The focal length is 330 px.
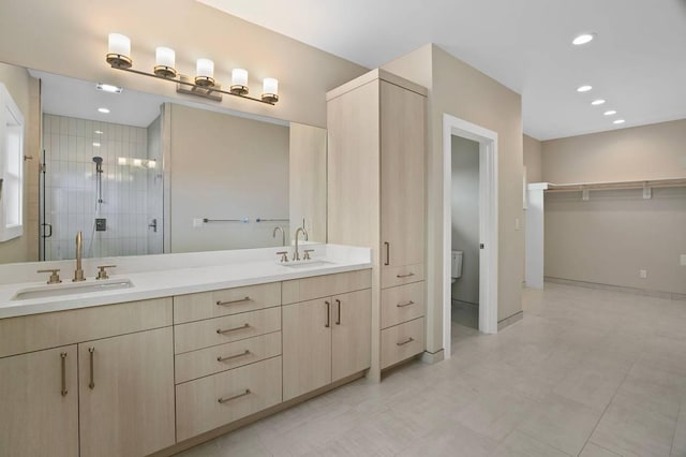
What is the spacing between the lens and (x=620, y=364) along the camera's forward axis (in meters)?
2.74

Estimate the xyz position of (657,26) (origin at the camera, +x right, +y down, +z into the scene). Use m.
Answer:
(2.39, -1.54, 2.50)

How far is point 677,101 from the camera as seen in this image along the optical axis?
13.4ft

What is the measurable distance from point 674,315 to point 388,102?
4547 millimetres

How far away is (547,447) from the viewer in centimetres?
174

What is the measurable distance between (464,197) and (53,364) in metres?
4.30

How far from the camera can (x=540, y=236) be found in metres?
5.57

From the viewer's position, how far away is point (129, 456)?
4.89 feet

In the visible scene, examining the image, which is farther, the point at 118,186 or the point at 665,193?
the point at 665,193

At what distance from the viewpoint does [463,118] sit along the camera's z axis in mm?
3068

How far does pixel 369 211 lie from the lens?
96.7 inches

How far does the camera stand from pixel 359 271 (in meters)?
2.39

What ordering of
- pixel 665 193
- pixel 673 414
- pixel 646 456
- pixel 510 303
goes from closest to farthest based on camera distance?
pixel 646 456 → pixel 673 414 → pixel 510 303 → pixel 665 193

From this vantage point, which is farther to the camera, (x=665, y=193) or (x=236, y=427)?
(x=665, y=193)

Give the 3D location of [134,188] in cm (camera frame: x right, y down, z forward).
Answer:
(-127, -24, 200)

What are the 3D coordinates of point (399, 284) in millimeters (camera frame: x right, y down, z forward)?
(440, 440, 2564)

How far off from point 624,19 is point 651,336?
301cm

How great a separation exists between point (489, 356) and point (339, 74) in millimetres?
2848

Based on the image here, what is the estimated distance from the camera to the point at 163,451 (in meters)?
1.65

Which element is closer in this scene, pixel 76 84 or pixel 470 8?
pixel 76 84

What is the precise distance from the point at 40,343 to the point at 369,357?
188 centimetres

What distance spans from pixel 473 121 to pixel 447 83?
1.66 ft

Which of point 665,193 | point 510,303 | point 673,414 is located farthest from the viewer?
point 665,193
